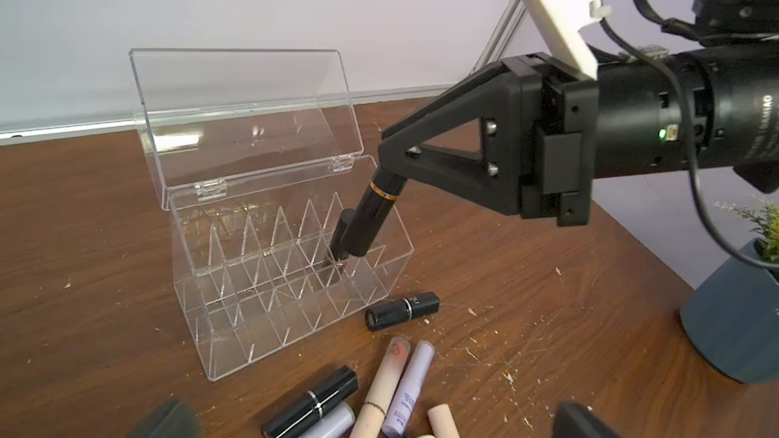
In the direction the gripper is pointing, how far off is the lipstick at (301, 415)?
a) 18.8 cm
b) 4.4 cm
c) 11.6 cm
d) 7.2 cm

c

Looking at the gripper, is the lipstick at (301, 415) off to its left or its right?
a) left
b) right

a

